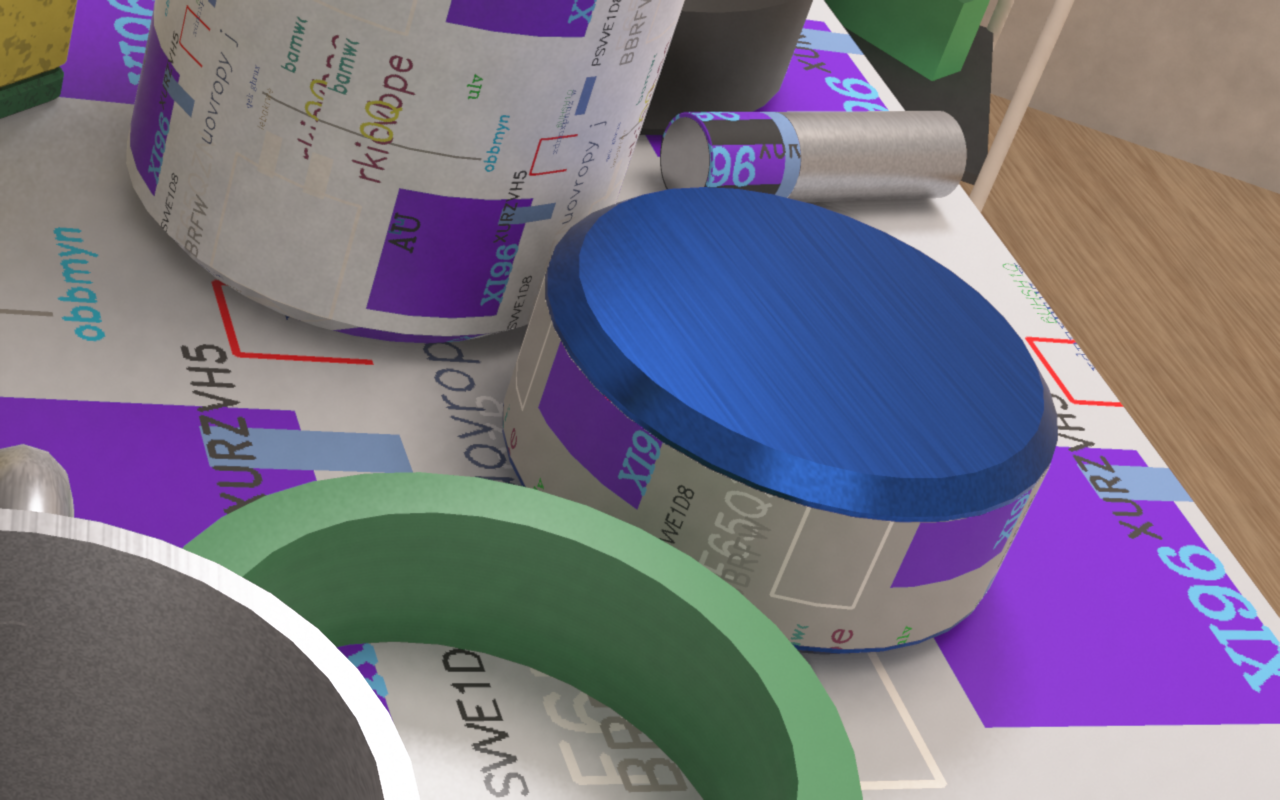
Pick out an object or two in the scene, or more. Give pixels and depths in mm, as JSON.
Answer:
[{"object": "battery", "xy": [817, 154], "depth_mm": 460}]

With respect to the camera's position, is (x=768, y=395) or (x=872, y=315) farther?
(x=872, y=315)

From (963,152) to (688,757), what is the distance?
0.197 metres

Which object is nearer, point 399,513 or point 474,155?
point 399,513

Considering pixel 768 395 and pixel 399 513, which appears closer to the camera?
pixel 399 513

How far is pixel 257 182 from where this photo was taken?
36.9cm

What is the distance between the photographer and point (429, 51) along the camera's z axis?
0.352m

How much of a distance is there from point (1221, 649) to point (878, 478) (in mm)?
88

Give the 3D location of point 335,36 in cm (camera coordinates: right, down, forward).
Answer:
(-4.6, -5.5, 35.2)

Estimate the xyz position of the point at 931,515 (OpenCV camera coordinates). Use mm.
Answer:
(42, 17, 339)

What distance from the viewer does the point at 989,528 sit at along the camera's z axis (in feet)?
1.147

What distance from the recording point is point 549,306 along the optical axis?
35.5 centimetres

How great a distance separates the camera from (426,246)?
372mm

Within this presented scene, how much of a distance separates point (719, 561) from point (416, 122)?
0.083 m

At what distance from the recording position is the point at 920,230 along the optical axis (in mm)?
480

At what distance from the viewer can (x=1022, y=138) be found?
2.644 metres

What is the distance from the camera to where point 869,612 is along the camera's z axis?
13.66 inches

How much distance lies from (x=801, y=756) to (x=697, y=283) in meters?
0.093
